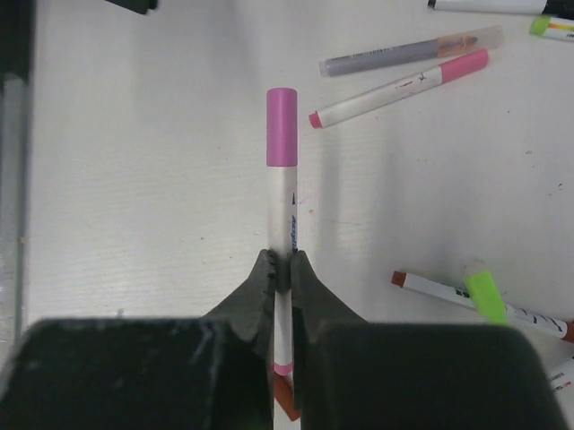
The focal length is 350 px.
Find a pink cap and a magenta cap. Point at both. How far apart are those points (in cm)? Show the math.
Pink cap: pixel (469, 63), depth ~ 22.7 cm
Magenta cap: pixel (282, 98), depth ~ 13.4 cm
Offset across the image ~ 13.4 cm
Depth offset = 22.7 - 13.4 = 9.3 cm
Straight-line distance = sqrt(offset across the image**2 + depth offset**2) = sqrt(13.4**2 + 9.3**2) = 16.3 cm
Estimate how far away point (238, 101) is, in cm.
27.2
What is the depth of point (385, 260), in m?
0.234
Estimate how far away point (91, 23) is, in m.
0.316
